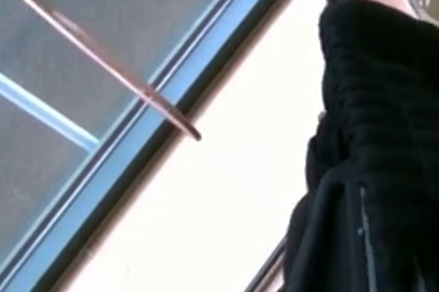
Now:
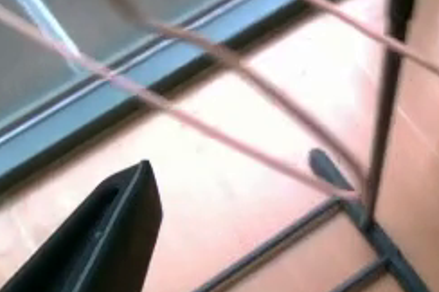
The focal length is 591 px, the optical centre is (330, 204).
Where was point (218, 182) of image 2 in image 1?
[249, 175]
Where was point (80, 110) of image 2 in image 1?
[117, 159]
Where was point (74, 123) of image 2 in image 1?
[116, 170]
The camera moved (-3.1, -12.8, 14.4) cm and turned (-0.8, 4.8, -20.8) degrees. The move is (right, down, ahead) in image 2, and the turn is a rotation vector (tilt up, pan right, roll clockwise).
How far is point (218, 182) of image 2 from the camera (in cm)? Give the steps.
Same point in image 1: (249, 175)
Lens distortion: small
Without the rotation = (249, 175) rotated by (0.8, -4.8, 20.8) degrees = (216, 130)
Shift in y = 130 − 182 = -52 px
Pixels from centre = 130 − 204 = -74 px
Depth = (focal length × move down − pixels from centre × move ahead) / shift = (591 × (-12.8) − (-74) × 14.4) / (-52) = (-7564.8 − (-1065.6)) / (-52) = -6499.2 / (-52) = 125.0 cm
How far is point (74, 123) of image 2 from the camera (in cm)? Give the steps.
Same point in image 1: (116, 170)
Lens distortion: small
Without the rotation = (116, 170) rotated by (0.8, -4.8, 20.8) degrees = (88, 75)
Shift in y = 75 − 123 = -48 px
Pixels from centre = 75 − 204 = -129 px
Depth = (focal length × move down − pixels from centre × move ahead) / shift = (591 × (-12.8) − (-129) × 14.4) / (-48) = (-7564.8 − (-1857.6)) / (-48) = -5707.2 / (-48) = 118.9 cm
